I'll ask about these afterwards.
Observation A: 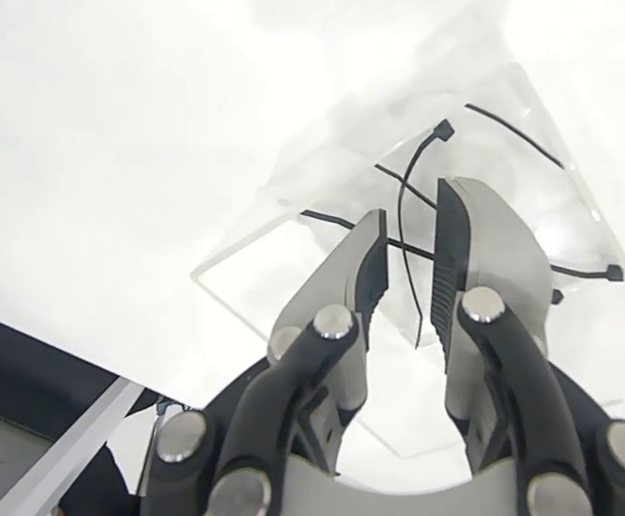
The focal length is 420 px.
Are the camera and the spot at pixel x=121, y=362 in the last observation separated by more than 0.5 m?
no
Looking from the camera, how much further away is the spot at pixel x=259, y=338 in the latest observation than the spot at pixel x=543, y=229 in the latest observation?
by 0.074 m
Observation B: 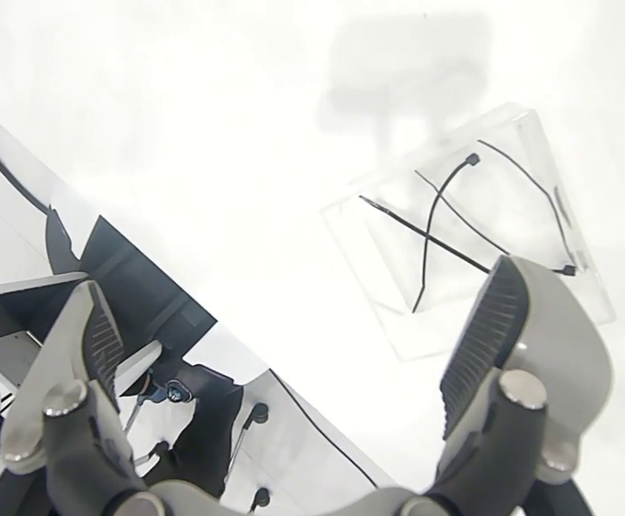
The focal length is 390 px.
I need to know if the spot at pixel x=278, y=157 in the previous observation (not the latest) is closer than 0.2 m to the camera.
yes
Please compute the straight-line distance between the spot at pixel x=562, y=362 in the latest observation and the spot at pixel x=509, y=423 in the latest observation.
Roughly 0.021 m.
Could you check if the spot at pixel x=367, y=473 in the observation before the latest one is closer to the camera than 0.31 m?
yes
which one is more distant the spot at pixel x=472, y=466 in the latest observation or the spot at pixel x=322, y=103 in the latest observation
That's the spot at pixel x=322, y=103 in the latest observation.
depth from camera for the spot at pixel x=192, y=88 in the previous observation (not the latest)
0.130 m from the camera.
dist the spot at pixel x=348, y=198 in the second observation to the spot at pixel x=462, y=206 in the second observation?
Around 0.060 m, point to point.
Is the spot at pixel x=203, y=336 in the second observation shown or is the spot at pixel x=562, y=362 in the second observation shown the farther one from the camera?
The spot at pixel x=203, y=336 in the second observation shown is more distant.
